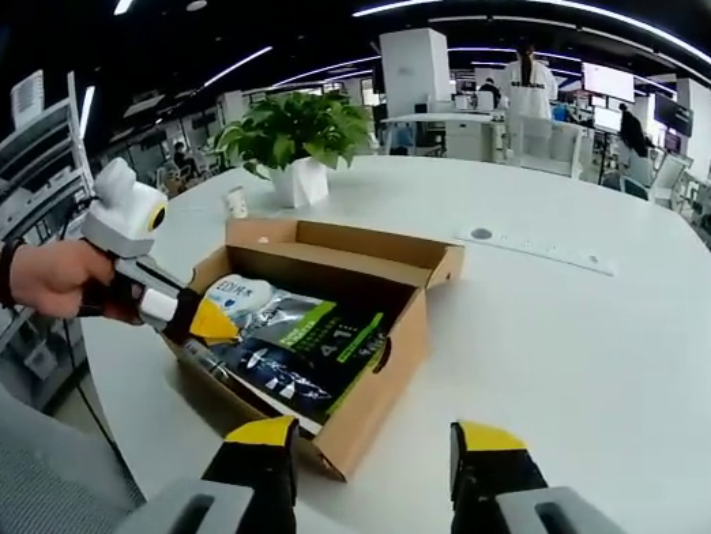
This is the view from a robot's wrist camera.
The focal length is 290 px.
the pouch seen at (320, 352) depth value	220 mm.
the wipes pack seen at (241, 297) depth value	308 mm.
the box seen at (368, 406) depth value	181 mm.
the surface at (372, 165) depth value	1020 mm.
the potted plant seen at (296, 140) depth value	601 mm.
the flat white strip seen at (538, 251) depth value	407 mm.
